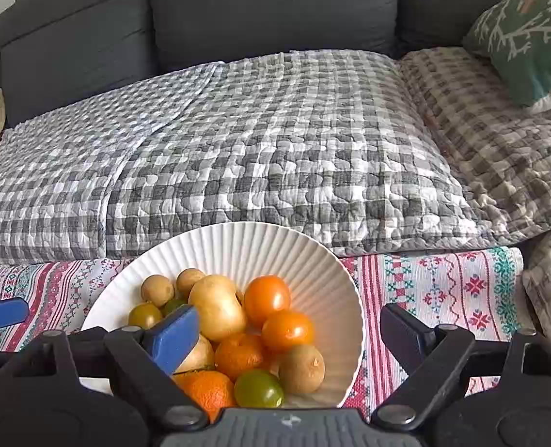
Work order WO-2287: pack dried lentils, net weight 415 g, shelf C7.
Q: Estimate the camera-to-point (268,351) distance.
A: 213 mm
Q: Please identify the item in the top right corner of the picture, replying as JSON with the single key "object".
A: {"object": "green cushion with a white branch pattern"}
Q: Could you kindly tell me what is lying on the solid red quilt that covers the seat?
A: The quilt is not solid red; it has a grey and white checkered pattern.
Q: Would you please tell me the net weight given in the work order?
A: 415 g
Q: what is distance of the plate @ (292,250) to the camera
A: 274 mm
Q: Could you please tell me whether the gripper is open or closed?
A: Open
